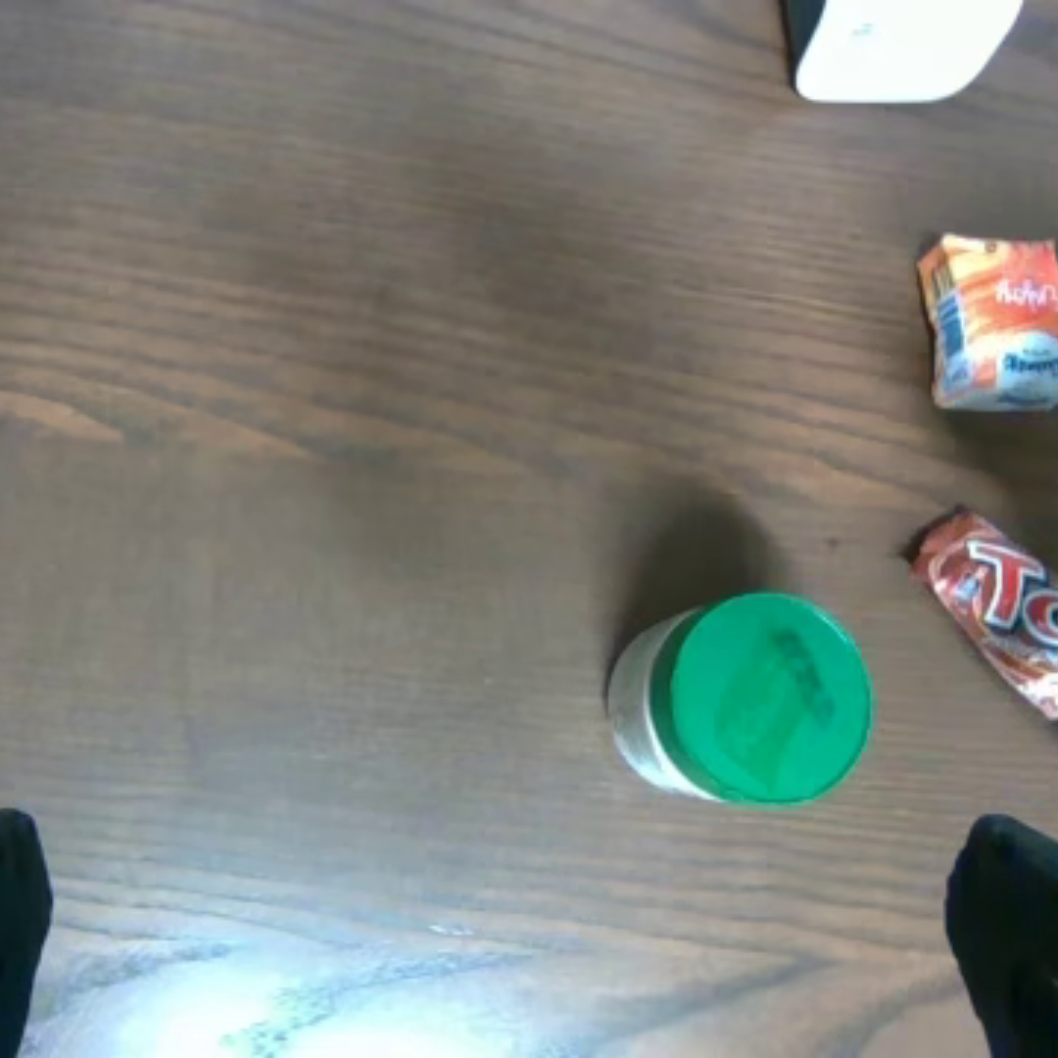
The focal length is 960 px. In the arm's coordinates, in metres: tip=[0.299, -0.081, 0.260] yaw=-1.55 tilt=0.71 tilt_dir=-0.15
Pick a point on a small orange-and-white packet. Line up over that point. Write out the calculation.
Small orange-and-white packet: pixel (997, 304)
Where the gripper would land: (382, 788)
Offset right in the image ~ 0.247 m
Offset up in the image ~ 0.196 m
Image right, in the arm's axes = (cos(yaw), sin(yaw)) = (cos(-1.55), sin(-1.55)) = (0.021, -1.000)
Image up, in the arm's axes = (-sin(yaw), cos(yaw)) = (1.000, 0.021)
Move = offset right * image right + offset up * image up = 0.247 * (0.021, -1.000) + 0.196 * (1.000, 0.021) = (0.201, -0.243) m
Goal = tip + move = (0.299, -0.081) + (0.201, -0.243) = (0.500, -0.324) m
Length of the move = sqrt(0.201**2 + (-0.243)**2) = 0.315 m
Lined up before the move (within 0.02 m)? 0.315 >= 0.02, so no
